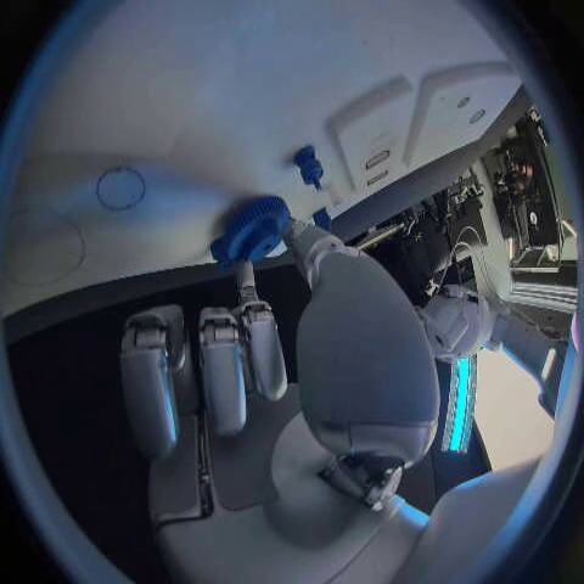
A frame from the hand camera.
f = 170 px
Operator: Estimate depth: the surface at (242,174).
Robot: 0.085 meters.
Operator: In this image, is the surface at (218,211) over 0.052 meters away from the camera? Return a boolean.
Robot: True
Operator: Where in the image do you see a blue gear, and how far from the camera (in meters)?
Robot: (248,229), 0.118 meters
